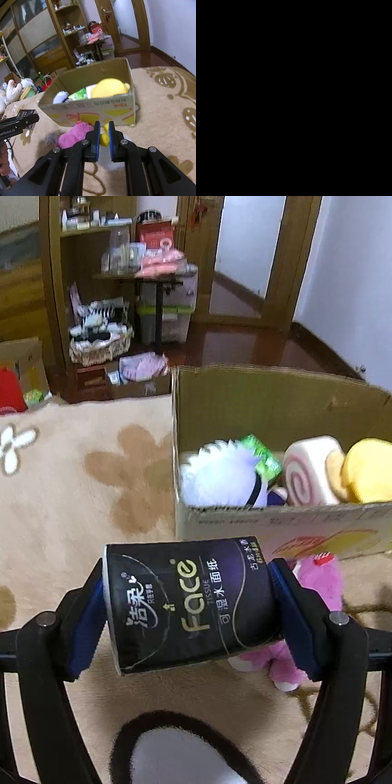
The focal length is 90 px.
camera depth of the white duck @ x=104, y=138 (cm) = 10
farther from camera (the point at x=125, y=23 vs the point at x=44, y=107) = point at x=125, y=23
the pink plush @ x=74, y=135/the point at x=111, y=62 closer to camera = pink plush @ x=74, y=135
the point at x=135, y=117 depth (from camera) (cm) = 21
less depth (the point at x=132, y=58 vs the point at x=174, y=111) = point at x=174, y=111
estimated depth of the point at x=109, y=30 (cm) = 142
